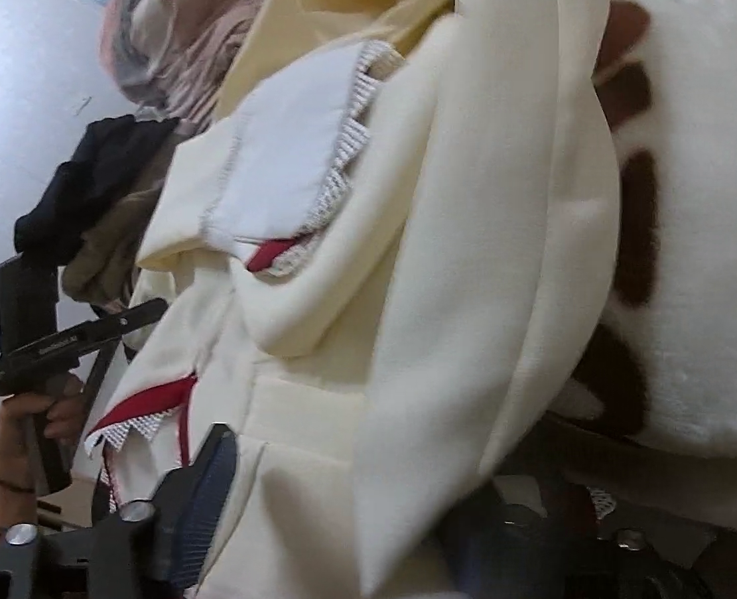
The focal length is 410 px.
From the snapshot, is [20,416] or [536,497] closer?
[536,497]

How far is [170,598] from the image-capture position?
0.175 feet

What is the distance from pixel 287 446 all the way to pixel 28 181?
262.3 centimetres

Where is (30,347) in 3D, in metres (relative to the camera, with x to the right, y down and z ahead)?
(-0.250, 0.031, 0.226)

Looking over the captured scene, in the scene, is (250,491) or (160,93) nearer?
(250,491)

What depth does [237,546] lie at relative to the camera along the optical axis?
114mm

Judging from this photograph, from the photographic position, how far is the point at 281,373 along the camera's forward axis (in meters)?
0.146

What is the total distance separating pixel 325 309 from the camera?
0.129 metres

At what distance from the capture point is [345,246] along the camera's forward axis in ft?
0.405

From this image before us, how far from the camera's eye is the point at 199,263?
0.229 m

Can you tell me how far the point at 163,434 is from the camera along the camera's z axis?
7.26 inches

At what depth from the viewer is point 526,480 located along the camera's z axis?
7.8 cm

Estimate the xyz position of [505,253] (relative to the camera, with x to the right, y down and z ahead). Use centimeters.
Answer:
(2.6, -0.9, 7.4)

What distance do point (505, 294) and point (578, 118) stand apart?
42 mm

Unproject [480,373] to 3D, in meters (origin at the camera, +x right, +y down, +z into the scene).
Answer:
(0.021, 0.013, 0.073)

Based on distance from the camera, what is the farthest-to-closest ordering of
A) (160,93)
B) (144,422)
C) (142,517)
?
(160,93)
(144,422)
(142,517)

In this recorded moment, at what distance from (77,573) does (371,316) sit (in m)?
0.107

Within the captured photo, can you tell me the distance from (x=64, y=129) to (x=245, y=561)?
9.005 feet

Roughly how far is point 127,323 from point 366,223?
24.1 centimetres

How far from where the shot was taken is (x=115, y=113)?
6.743 feet

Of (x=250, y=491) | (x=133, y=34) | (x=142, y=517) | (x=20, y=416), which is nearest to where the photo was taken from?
(x=142, y=517)

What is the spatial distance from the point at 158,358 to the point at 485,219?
0.208 m

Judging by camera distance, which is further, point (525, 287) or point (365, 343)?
point (365, 343)
